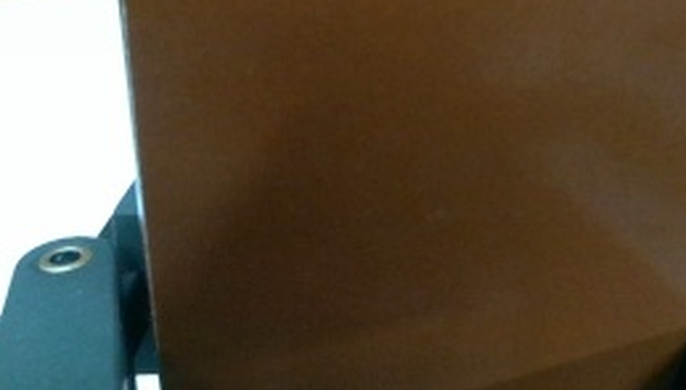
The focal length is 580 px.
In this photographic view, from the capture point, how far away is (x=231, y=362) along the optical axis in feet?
0.223

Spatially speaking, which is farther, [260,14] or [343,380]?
[343,380]

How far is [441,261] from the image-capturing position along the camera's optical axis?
0.206 ft

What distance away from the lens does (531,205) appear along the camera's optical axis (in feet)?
0.197

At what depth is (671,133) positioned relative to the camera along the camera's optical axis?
5.7 cm

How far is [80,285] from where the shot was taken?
0.241ft

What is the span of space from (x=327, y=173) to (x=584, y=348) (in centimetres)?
3.9

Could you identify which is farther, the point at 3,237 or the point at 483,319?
the point at 3,237

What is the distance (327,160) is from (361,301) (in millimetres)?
18

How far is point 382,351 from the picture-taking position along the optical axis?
6.9 cm

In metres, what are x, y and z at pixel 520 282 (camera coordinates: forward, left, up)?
(0.065, -0.020, -0.010)

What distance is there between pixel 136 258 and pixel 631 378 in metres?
0.068

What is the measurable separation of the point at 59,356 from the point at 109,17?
0.390 meters

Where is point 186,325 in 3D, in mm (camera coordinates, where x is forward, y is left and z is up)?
(65, 18, -14)

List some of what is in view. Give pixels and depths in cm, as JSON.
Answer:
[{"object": "brown box", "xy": [454, 131], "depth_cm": 5.5}]

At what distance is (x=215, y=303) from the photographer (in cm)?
6.4

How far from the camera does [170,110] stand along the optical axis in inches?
2.06

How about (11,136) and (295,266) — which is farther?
(11,136)
